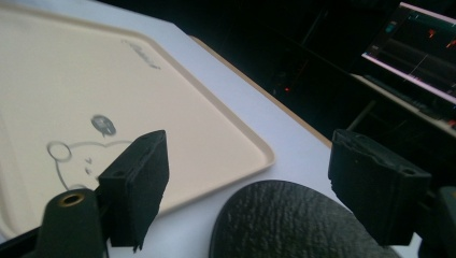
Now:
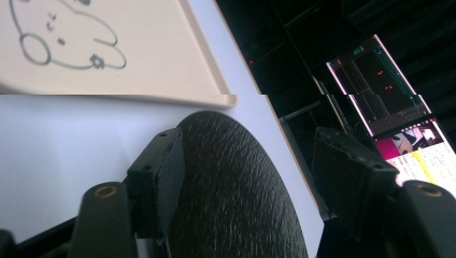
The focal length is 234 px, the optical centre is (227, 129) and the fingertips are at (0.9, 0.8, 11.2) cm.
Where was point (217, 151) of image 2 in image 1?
[271, 222]
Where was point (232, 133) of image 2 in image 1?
[281, 195]
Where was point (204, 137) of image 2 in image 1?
[250, 216]
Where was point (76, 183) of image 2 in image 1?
out of view
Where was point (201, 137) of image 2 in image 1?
[246, 218]
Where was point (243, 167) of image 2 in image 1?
[308, 226]
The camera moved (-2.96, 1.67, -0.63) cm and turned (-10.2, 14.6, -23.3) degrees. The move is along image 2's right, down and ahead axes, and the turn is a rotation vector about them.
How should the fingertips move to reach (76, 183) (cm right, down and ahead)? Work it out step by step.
Match in image 1: out of view, so can't triangulate
Depth by eye ≈ 12.2 cm
Right of the camera = (x - centre x) * depth / focal length = (76 - 227) * 12.2 / 234 = -7.9 cm
Down from the camera = (y - centre y) * depth / focal length = (183 - 129) * 12.2 / 234 = 2.8 cm
From the fingertips = (right, down, depth) - fingertips = (-7.9, 2.8, 12.2) - (0.9, 0.8, 11.2) = (-8.8, 2.0, 1.0) cm
If I closed now, would that point be between the fingertips? no
